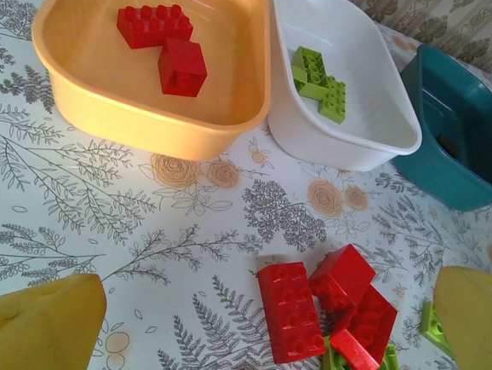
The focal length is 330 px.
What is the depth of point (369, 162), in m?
0.336
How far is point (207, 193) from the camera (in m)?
0.270
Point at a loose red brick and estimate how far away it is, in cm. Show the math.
Position in the image: (343, 274)
Opposite edges: (320, 302), (364, 258)
Span in pixels = sqrt((364 - 320)^2 + (302 - 258)^2) = 62 px
Real span ≈ 5.0 cm
Depth = focal length * real span / span in pixels = 330 * 5.0 / 62 = 26.6 cm
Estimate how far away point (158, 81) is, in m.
0.303
